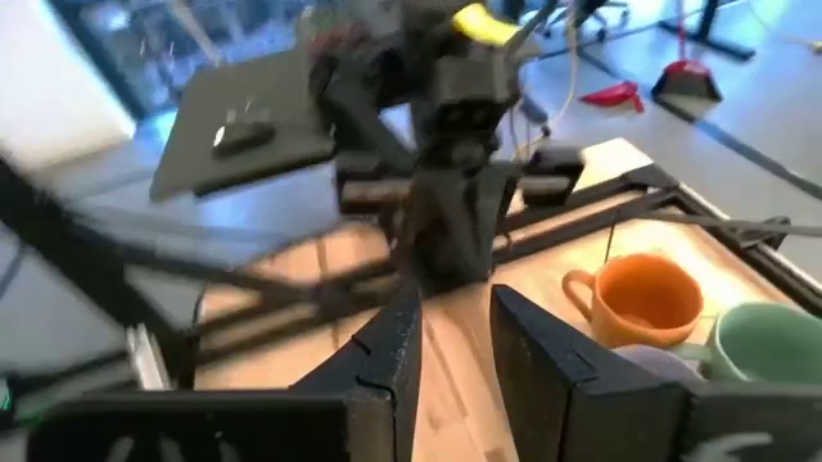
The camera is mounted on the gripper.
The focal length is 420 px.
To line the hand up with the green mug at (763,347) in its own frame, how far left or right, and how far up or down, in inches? 11.0in right, then 6.2in down
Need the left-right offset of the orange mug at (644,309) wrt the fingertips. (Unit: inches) 8.6in right
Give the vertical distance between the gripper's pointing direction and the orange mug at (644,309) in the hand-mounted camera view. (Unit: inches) 6.6in down
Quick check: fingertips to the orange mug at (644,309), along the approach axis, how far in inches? approx. 10.6in
